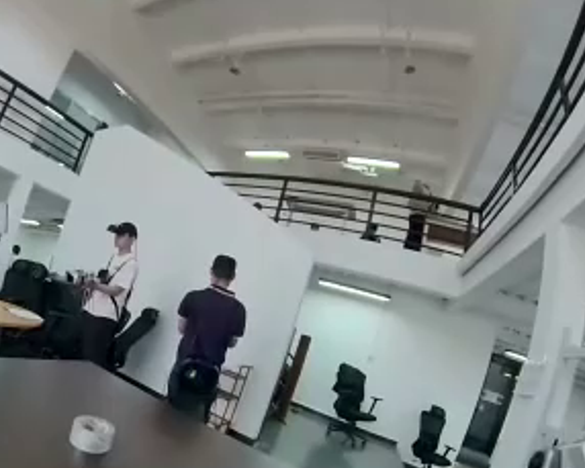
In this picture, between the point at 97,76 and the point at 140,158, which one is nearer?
the point at 140,158

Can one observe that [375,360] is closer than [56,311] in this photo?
No

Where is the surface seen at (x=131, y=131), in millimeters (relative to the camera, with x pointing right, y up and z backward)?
(-2377, 1754, -4563)

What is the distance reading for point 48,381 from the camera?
757 mm

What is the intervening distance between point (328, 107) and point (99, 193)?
16.941 ft

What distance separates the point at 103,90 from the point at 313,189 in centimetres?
462.5

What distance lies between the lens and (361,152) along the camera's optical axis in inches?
323.00

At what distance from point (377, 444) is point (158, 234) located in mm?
4991

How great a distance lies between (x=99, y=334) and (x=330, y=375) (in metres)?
4.126

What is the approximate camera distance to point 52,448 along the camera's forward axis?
422 millimetres

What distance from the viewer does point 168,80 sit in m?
6.480

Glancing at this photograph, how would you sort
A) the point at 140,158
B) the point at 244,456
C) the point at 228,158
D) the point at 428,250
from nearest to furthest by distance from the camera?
the point at 244,456, the point at 140,158, the point at 428,250, the point at 228,158

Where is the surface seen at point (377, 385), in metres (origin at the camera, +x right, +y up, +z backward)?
(1.581, -2.457, -5.077)

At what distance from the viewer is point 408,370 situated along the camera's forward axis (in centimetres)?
512.7

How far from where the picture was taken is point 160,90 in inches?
249.18

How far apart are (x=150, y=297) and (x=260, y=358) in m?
1.544

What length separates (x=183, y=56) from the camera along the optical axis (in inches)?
239.68

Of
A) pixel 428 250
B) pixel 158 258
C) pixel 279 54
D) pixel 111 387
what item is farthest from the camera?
pixel 279 54

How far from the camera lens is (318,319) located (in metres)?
5.599

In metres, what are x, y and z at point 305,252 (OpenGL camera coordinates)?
(0.141, -0.191, -3.416)

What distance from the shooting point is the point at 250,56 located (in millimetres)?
6261

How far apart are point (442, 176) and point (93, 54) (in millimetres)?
7743

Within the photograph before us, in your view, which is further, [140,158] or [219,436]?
[140,158]
